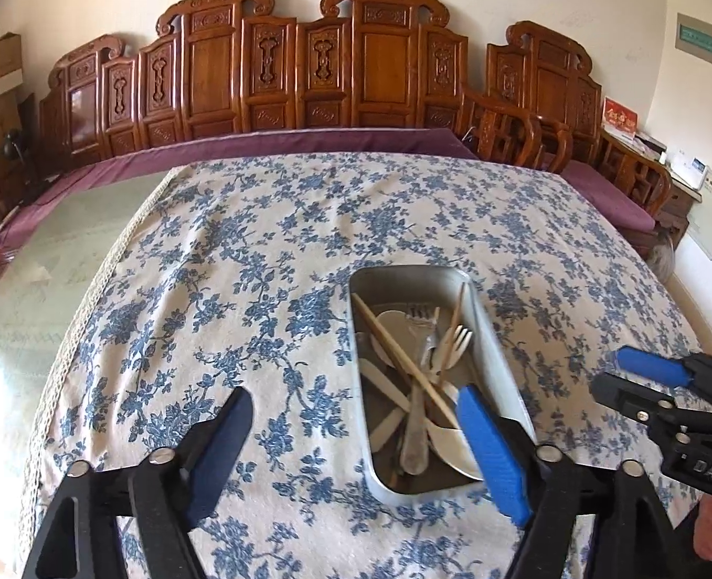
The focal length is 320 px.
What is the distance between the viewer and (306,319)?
1.073 feet

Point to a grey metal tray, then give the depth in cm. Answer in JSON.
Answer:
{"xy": [493, 347], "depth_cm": 25.5}

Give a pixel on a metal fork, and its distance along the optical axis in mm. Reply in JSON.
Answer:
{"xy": [423, 326], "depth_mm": 294}

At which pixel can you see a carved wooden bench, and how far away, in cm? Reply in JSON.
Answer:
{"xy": [304, 68], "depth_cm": 104.8}

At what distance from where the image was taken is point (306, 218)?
468mm

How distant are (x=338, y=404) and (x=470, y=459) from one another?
119 mm

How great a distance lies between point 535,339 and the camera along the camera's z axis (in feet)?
1.053

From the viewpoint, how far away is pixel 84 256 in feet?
1.303

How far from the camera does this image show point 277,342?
30.7 centimetres

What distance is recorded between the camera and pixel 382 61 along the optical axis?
1.054 m

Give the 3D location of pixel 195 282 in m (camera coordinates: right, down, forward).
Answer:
(-0.195, -0.011, 0.361)

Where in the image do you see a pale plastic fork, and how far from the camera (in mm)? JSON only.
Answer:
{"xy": [453, 345], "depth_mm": 297}

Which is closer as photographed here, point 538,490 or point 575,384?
point 538,490

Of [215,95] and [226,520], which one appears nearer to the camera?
[226,520]

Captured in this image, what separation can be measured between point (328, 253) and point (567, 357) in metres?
0.318

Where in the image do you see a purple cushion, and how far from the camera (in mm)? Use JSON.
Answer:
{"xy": [278, 144], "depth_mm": 1015}

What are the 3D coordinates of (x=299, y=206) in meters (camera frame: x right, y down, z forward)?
(-0.089, -0.132, 0.493)

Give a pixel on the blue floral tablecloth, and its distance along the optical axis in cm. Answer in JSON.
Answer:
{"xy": [278, 274], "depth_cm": 37.7}

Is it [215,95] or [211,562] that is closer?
[211,562]

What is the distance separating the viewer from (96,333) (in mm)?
289

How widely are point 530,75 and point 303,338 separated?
1.541m

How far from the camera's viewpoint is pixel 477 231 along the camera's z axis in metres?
0.469

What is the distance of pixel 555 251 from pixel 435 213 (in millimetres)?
210
